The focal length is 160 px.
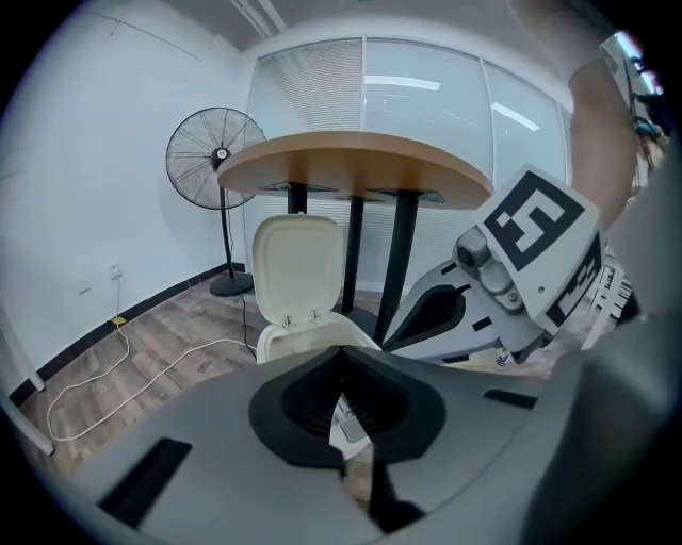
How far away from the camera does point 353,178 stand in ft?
1.210

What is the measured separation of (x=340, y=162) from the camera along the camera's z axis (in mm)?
261

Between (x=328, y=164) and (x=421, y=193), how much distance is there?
0.298 m

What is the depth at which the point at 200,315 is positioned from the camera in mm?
886

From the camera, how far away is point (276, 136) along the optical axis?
114.9 centimetres

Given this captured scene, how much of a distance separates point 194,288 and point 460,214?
2.399 metres

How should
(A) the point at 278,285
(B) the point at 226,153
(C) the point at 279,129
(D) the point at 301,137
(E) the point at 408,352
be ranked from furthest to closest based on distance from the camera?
(C) the point at 279,129, (B) the point at 226,153, (A) the point at 278,285, (D) the point at 301,137, (E) the point at 408,352

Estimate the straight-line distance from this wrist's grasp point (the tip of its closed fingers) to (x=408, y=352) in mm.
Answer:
58

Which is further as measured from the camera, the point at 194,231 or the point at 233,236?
the point at 233,236

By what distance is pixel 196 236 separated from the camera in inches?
46.91

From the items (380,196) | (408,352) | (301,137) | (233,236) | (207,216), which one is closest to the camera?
(408,352)

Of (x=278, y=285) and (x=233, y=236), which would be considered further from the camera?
(x=233, y=236)

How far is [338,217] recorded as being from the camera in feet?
4.237

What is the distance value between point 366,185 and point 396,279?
0.371 m

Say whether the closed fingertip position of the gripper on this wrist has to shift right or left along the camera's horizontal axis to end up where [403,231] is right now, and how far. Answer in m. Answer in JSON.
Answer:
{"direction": "right", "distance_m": 0.217}

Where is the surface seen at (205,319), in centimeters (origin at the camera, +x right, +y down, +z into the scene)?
(-90.6, 32.1, 85.8)

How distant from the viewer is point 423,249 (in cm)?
124.7

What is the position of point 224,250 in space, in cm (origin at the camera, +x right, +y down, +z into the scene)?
(-128.5, -23.0, 153.1)

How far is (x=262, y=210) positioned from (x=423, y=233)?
1458mm

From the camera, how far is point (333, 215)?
129.4 centimetres

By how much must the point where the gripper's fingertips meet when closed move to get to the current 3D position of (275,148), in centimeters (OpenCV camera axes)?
(-11.5, -25.3, 10.3)

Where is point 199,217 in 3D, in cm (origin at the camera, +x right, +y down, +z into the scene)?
(-133.1, -50.7, 118.2)

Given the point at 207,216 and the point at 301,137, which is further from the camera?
the point at 207,216

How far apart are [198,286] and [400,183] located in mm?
1755

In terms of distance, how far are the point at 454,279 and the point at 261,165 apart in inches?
14.80

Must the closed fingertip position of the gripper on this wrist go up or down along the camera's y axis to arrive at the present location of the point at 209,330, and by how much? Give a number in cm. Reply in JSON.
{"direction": "down", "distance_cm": 30.3}

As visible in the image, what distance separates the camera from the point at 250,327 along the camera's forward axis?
0.878 meters
